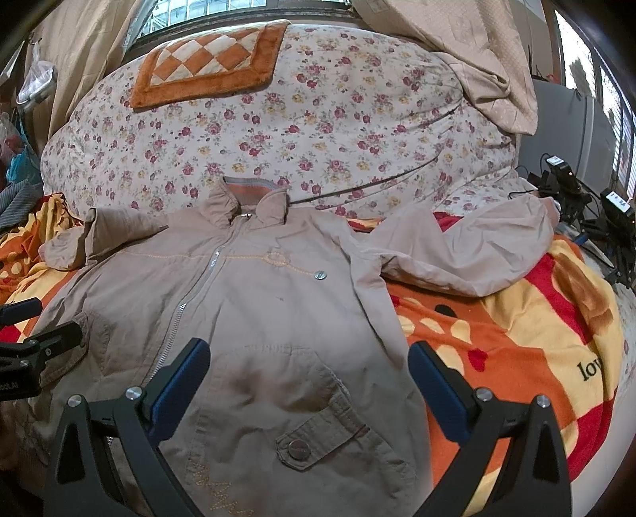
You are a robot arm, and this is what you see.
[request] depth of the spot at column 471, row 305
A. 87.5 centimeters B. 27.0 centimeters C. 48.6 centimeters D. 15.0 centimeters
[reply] B
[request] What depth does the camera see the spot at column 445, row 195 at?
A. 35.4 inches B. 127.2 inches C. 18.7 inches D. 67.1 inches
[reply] C
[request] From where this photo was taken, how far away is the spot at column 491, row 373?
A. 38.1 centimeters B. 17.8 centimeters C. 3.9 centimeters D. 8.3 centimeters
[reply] B
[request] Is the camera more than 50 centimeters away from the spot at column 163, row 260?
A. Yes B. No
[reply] B
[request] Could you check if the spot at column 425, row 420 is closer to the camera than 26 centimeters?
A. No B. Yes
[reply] B
